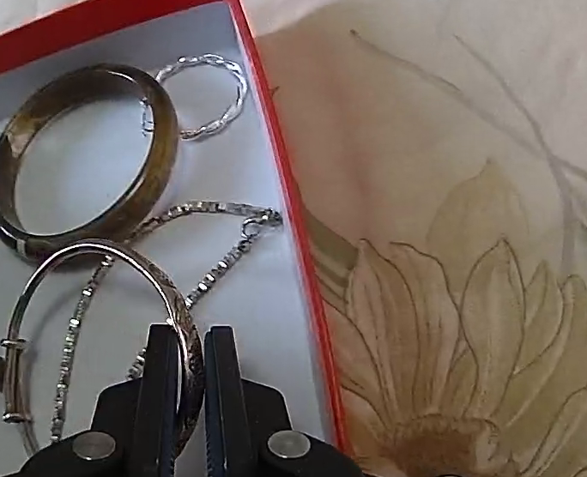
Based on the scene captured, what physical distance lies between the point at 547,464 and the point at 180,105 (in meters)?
0.158

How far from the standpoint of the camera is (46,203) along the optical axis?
0.553ft

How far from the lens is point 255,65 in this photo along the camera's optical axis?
0.466ft

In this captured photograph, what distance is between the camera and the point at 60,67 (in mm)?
180

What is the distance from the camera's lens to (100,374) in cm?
14.0

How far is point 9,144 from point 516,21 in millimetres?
188

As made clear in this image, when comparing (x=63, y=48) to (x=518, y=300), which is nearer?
(x=518, y=300)

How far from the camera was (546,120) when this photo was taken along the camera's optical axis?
0.139 meters

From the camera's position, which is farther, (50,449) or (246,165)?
(246,165)

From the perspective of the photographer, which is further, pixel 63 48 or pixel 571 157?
pixel 63 48

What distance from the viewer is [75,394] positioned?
138 millimetres

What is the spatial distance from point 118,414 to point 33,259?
0.090 m

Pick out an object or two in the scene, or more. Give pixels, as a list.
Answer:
- silver bangle (92,261)
- dark bangle (83,162)
- silver chain (226,266)

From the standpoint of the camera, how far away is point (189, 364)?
12.1cm

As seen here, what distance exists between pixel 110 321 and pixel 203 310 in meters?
0.029

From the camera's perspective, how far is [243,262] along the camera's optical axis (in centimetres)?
15.0

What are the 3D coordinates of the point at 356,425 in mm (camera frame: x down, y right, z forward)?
(45, 16, 122)

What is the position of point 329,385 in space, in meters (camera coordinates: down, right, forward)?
(0.031, 0.008, 0.109)
